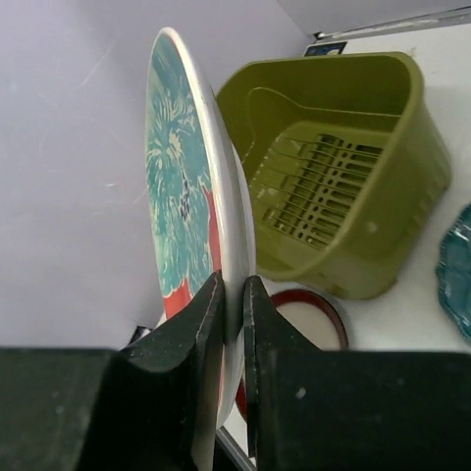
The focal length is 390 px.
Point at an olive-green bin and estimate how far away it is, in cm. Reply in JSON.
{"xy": [338, 142], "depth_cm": 61.3}
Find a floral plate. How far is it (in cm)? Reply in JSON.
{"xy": [200, 211], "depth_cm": 22.0}
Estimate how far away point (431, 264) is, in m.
0.457
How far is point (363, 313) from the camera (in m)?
0.494
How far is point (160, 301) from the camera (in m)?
0.848
